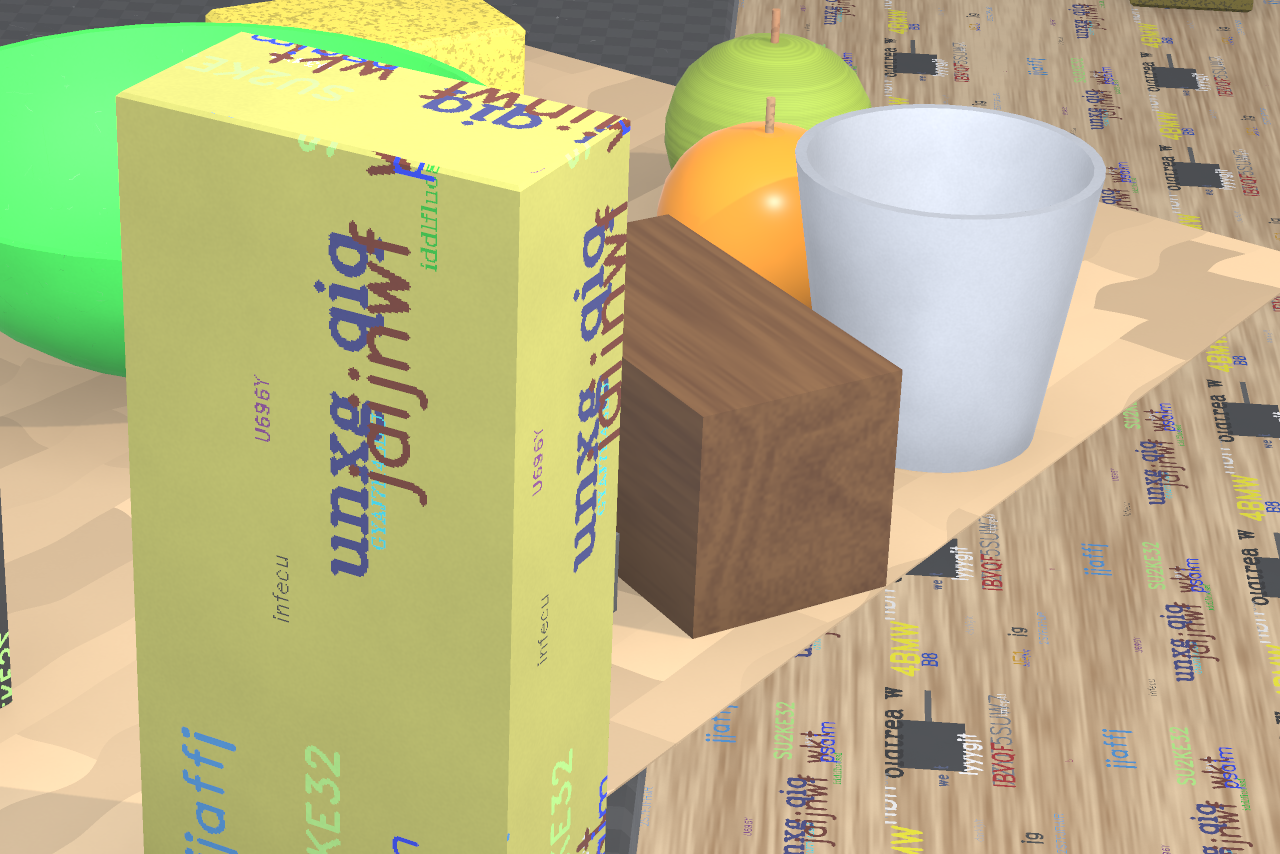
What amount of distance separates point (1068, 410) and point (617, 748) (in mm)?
218

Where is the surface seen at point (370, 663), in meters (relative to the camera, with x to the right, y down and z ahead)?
(-0.051, 0.044, 0.625)

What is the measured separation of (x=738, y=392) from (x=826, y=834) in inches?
41.73

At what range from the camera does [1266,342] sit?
2.404m

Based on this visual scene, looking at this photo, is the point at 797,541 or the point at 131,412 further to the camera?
the point at 797,541

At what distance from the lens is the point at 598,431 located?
619 mm

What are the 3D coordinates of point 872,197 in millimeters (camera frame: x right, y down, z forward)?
(63, -62, 897)

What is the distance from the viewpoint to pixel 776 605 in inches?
31.38

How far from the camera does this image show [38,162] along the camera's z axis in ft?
3.182

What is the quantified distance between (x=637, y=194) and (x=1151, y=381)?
19.0 cm

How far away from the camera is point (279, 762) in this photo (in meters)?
0.646

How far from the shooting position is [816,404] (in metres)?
0.778

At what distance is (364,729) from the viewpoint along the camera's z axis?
63.2 cm

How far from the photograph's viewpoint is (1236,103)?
112.02 inches

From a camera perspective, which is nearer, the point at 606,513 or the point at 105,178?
the point at 606,513

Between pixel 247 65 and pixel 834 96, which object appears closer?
pixel 247 65

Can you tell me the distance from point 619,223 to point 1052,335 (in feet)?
0.918
